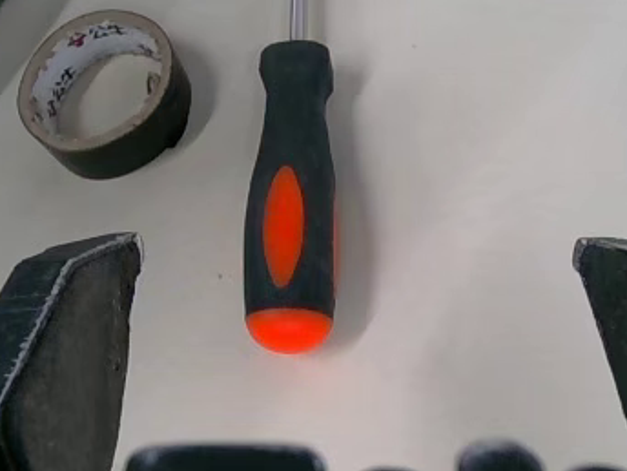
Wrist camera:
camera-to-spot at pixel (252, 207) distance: 8 inches
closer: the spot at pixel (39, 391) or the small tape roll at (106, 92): the spot at pixel (39, 391)
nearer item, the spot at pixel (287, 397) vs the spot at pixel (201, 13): the spot at pixel (287, 397)
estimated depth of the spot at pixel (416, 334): 8 inches
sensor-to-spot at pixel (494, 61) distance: 9 inches
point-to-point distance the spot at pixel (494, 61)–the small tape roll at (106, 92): 5 inches
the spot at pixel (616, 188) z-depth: 8 inches
